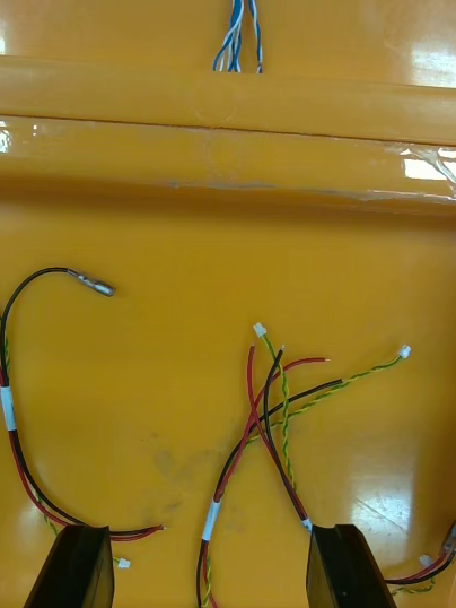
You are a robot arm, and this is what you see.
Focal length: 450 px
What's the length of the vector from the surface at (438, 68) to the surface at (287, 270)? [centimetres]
Around 10.4 centimetres
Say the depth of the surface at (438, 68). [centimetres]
Around 19.1 centimetres
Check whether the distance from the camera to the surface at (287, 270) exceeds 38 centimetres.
No
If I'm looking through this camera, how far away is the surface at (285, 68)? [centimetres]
Around 18.7 centimetres
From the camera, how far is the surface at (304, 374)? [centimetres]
Around 21.7 centimetres
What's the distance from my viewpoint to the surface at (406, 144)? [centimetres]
Around 13.4 centimetres
